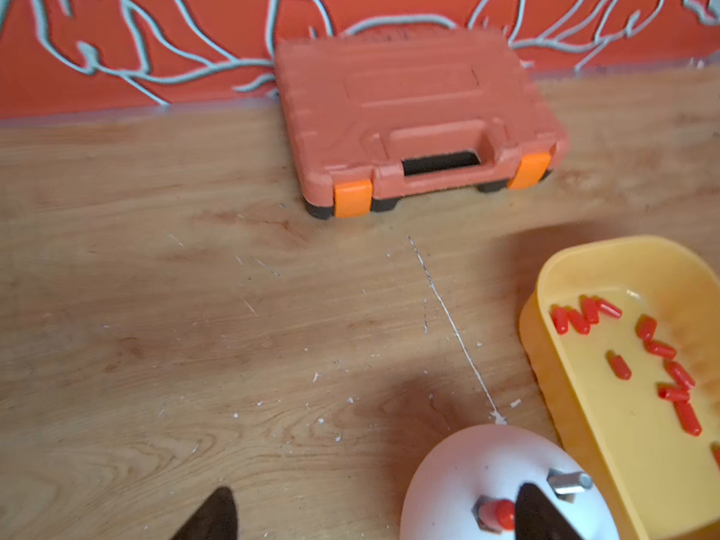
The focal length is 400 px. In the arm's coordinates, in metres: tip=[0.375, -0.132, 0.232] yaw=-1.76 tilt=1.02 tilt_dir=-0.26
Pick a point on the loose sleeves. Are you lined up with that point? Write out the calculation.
Loose sleeves: at (686, 418)
Going straight down, the gripper lands at: (337, 526)
Offset right in the image ≈ 0.282 m
Offset up in the image ≈ 0.070 m
Image right, in the arm's axes = (cos(yaw), sin(yaw)) = (cos(-1.76), sin(-1.76)) = (-0.188, -0.982)
Image up, in the arm's axes = (-sin(yaw), cos(yaw)) = (0.982, -0.188)
Move = offset right × image right + offset up × image up = 0.282 × (-0.188, -0.982) + 0.070 × (0.982, -0.188) = (0.016, -0.290) m
Target = tip + move = (0.375, -0.132) + (0.016, -0.290) = (0.391, -0.422) m
Length of the move = √(0.016² + (-0.290)²) = 0.290 m
Lined up (within 0.02 m)? 0.290 ≥ 0.02, so no
